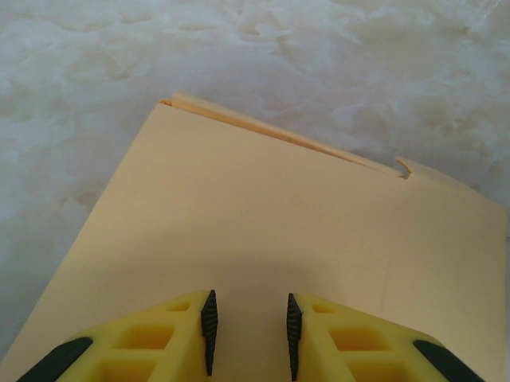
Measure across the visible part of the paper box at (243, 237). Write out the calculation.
Actual size: about 14.8 cm
Endpoints: (77, 237), (504, 237)
Size in pixels = 504 - 77 = 427 px
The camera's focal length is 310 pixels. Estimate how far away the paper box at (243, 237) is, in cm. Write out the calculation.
Distance from the camera = focal length * actual size / size in pixels = 310 * 14.8 / 427 = 10.7 cm
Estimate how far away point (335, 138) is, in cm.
17.8
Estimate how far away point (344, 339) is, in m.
0.071
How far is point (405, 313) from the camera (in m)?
0.101
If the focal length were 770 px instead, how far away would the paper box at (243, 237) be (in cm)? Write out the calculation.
Distance from the camera = focal length * actual size / size in pixels = 770 * 14.8 / 427 = 26.7 cm
